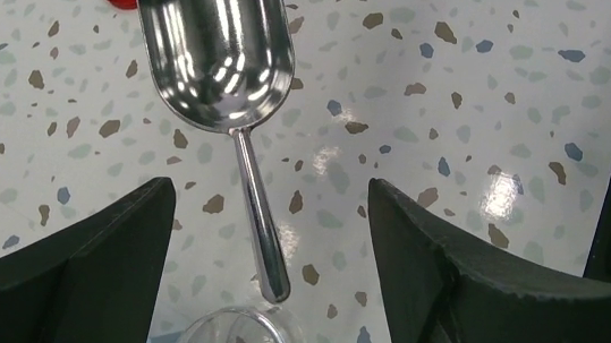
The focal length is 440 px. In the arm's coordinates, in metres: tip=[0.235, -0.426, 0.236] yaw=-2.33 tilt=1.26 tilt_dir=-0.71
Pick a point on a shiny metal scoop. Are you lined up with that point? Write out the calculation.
Shiny metal scoop: pixel (217, 36)
Spot straight below the gripper: (319, 255)
Offset right in the image ≈ -0.022 m
Offset up in the image ≈ 0.063 m
Image right, in the arm's axes = (cos(yaw), sin(yaw)) = (cos(-2.33), sin(-2.33)) = (-0.688, -0.725)
Image up, in the arm's axes = (-sin(yaw), cos(yaw)) = (0.725, -0.688)
Move = offset right * image right + offset up * image up = -0.022 * (-0.688, -0.725) + 0.063 * (0.725, -0.688) = (0.061, -0.027) m
Goal = tip + move = (0.235, -0.426) + (0.061, -0.027) = (0.296, -0.453) m
Length of the move = sqrt(0.061^2 + (-0.027)^2) = 0.067 m
Lined up (within 0.02 m)? 0.067 >= 0.02, so no
